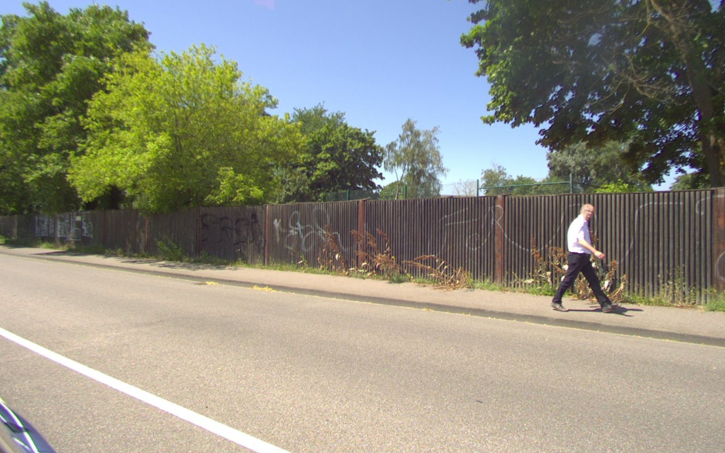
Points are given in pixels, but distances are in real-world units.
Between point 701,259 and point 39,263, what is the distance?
2250cm

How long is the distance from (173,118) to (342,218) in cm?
833

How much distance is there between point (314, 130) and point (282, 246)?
178 ft

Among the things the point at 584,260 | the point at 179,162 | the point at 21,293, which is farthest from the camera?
the point at 179,162

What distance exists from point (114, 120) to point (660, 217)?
1995 cm

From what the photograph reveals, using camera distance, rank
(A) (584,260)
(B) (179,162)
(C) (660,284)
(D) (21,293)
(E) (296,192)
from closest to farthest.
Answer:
(A) (584,260)
(C) (660,284)
(D) (21,293)
(B) (179,162)
(E) (296,192)

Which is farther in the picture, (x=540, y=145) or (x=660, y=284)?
(x=540, y=145)

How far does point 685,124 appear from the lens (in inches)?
653

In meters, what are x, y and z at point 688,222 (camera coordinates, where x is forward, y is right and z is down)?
(7.83, 5.88, -0.06)

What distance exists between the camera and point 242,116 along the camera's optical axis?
1726cm

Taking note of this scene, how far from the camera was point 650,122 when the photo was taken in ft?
47.2

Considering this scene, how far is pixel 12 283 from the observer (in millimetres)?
12307

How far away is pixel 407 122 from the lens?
77.2 m

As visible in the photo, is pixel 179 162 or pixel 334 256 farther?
pixel 179 162

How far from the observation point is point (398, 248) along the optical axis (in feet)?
38.2

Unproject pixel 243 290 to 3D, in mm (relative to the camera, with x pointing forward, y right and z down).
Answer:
(11226, -2929, 1521)

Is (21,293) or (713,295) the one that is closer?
(713,295)

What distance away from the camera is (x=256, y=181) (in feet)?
53.2

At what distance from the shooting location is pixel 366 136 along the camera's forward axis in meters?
68.5

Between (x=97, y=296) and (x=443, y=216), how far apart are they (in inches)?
314

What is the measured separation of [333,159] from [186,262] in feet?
160

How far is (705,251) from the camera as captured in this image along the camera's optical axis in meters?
7.71

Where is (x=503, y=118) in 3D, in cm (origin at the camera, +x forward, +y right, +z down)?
(1571, 507, -376)
